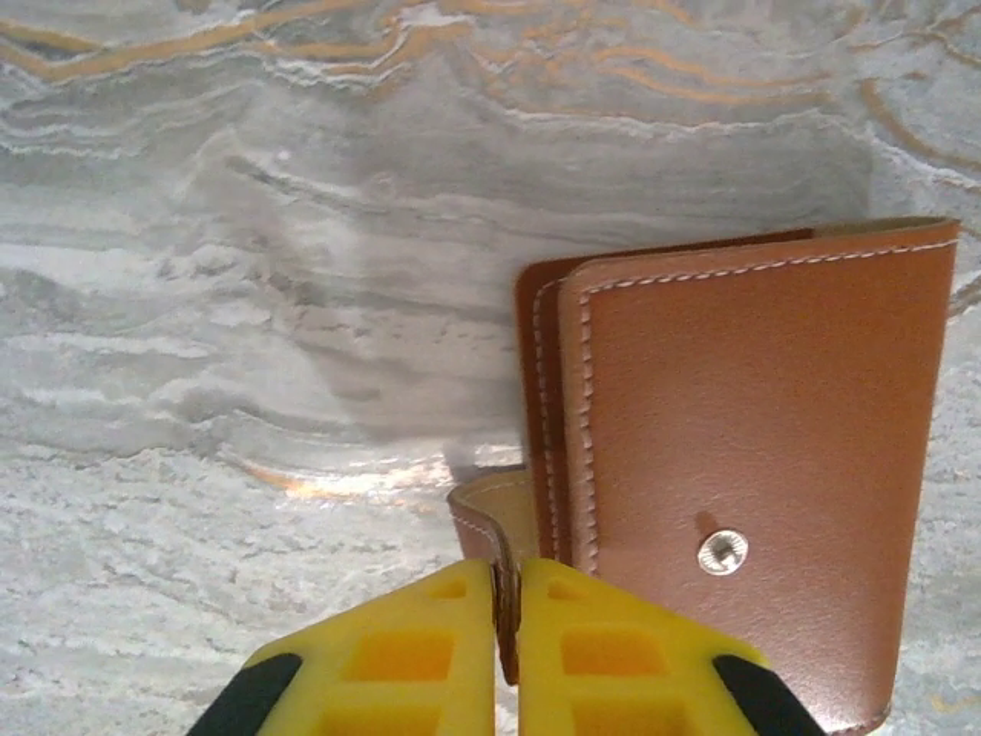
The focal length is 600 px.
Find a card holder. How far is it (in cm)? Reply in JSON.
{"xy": [730, 391], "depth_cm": 9.8}
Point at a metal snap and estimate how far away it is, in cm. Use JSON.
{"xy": [724, 551], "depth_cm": 10.6}
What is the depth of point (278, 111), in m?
0.10
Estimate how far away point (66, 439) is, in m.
0.11
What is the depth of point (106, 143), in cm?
9.5
